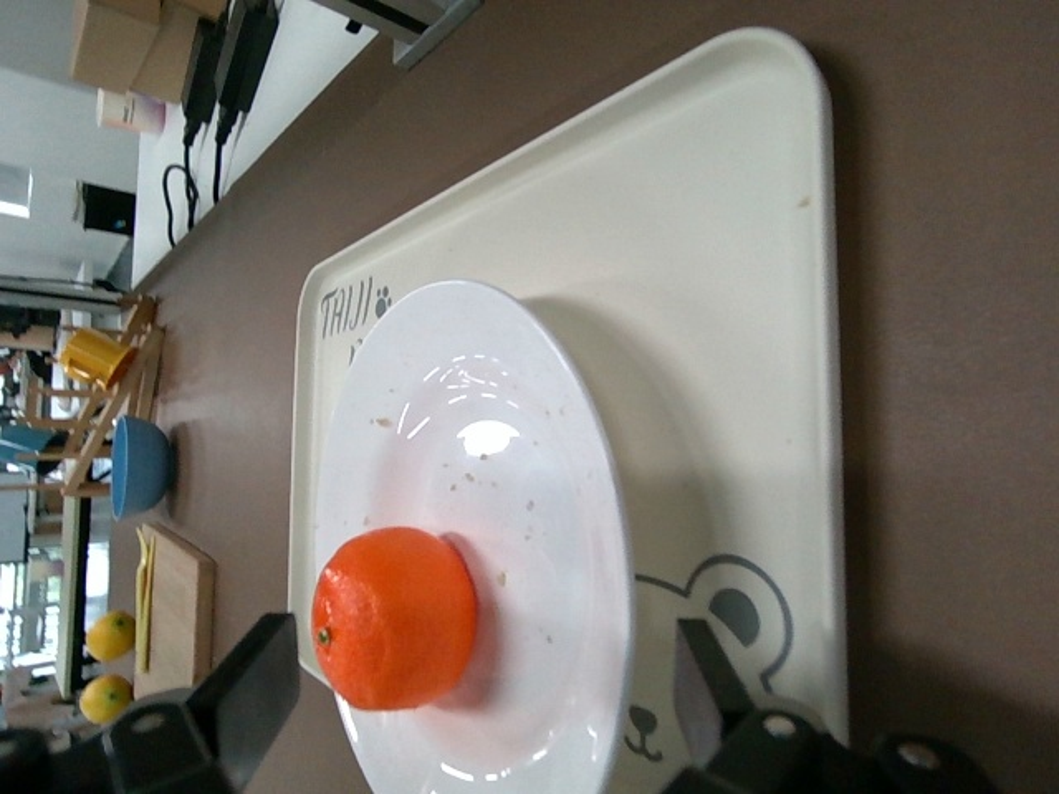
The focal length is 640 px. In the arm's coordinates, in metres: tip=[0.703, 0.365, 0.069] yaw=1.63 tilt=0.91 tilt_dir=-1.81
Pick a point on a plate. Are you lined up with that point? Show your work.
Plate: at (465, 434)
Where the gripper would land if lowered vertically: (619, 606)
Offset right in the image ≈ -0.115 m
Offset up in the image ≈ 0.059 m
Image right, in the arm's axes = (cos(yaw), sin(yaw)) = (cos(1.63), sin(1.63)) = (-0.059, 0.998)
Image up, in the arm's axes = (-sin(yaw), cos(yaw)) = (-0.998, -0.059)
Move = offset right × image right + offset up × image up = -0.115 × (-0.059, 0.998) + 0.059 × (-0.998, -0.059) = (-0.052, -0.118) m
Target = tip + move = (0.703, 0.365) + (-0.052, -0.118) = (0.651, 0.247) m
Distance to move = √((-0.052)² + (-0.118)²) = 0.129 m
Lined up (within 0.02 m)? 0.129 ≥ 0.02, so no
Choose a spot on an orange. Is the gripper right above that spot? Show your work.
Orange: at (394, 604)
Where the gripper would land if lowered vertically: (619, 606)
Offset right in the image ≈ -0.093 m
Offset up in the image ≈ -0.010 m
Image right, in the arm's axes = (cos(yaw), sin(yaw)) = (cos(1.63), sin(1.63)) = (-0.059, 0.998)
Image up, in the arm's axes = (-sin(yaw), cos(yaw)) = (-0.998, -0.059)
Move = offset right × image right + offset up × image up = -0.093 × (-0.059, 0.998) + (-0.010) × (-0.998, -0.059) = (0.015, -0.092) m
Target = tip + move = (0.703, 0.365) + (0.015, -0.092) = (0.718, 0.273) m
Distance to move = √(0.015² + (-0.092)²) = 0.093 m
Lined up (within 0.02 m)? 0.093 ≥ 0.02, so no
